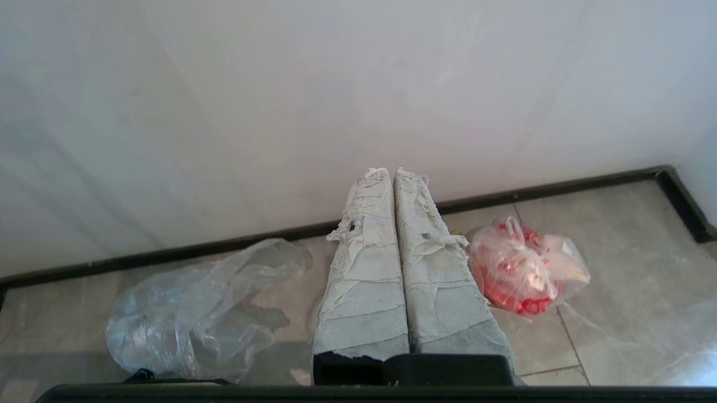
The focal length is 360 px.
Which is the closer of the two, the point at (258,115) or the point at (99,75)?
The point at (99,75).
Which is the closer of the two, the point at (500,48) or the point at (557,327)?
The point at (500,48).
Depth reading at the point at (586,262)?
0.786 meters.
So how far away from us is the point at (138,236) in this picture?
0.766 meters.
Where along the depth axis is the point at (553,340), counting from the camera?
0.706 meters.
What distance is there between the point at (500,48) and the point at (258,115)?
0.353 meters.
